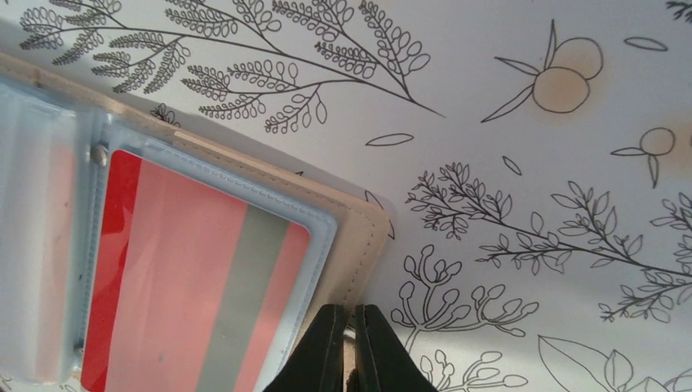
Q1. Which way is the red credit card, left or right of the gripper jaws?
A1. Left, I think.

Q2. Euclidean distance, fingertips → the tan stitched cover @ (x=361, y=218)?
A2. Roughly 3.0 centimetres.

